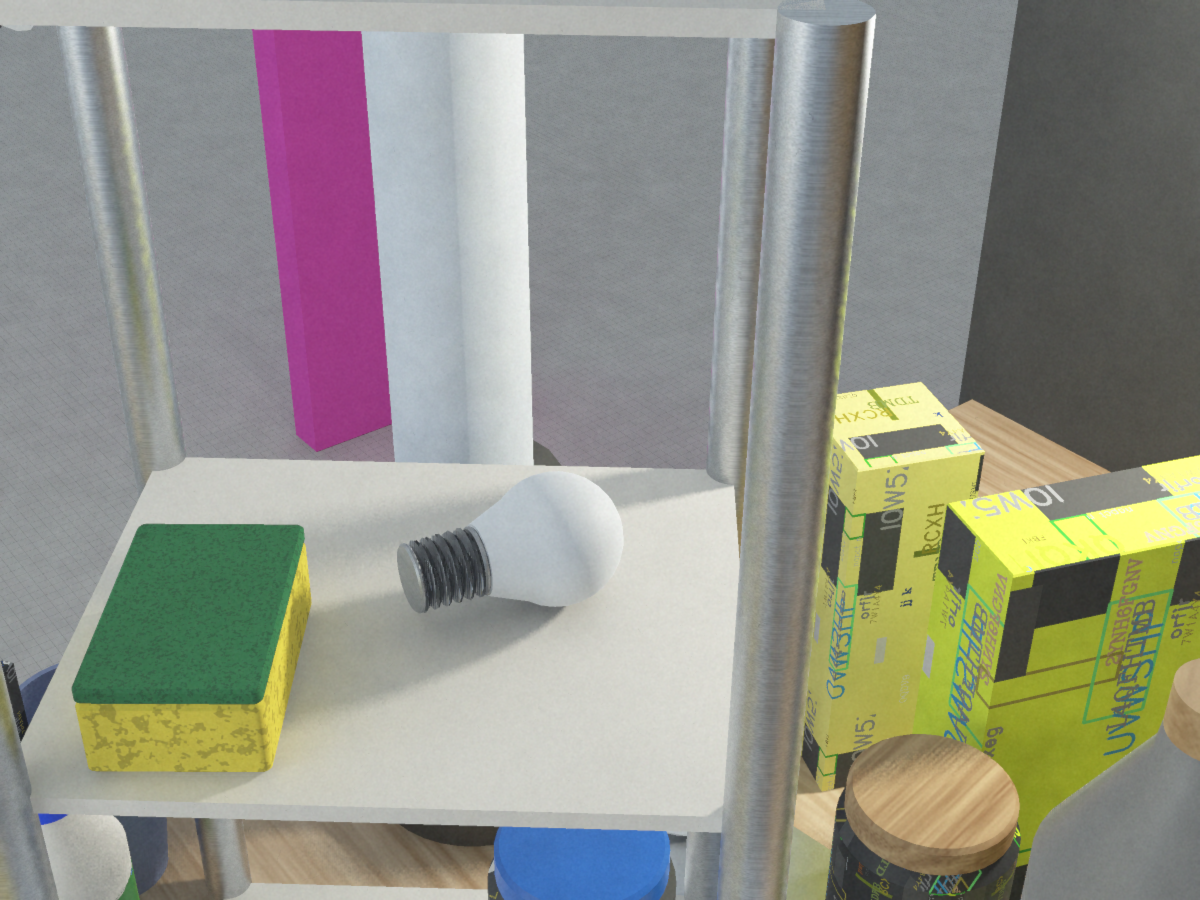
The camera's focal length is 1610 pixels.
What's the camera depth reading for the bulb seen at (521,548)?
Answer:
Approximately 55.4 centimeters
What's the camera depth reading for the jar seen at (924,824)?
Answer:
Approximately 65.5 centimeters
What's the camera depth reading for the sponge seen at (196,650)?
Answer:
Approximately 50.6 centimeters
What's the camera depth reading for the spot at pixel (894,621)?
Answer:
Approximately 81.4 centimeters
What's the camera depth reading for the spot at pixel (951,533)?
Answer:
Approximately 71.5 centimeters
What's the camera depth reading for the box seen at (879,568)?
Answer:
Approximately 79.2 centimeters
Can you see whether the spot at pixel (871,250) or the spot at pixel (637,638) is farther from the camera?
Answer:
The spot at pixel (871,250)
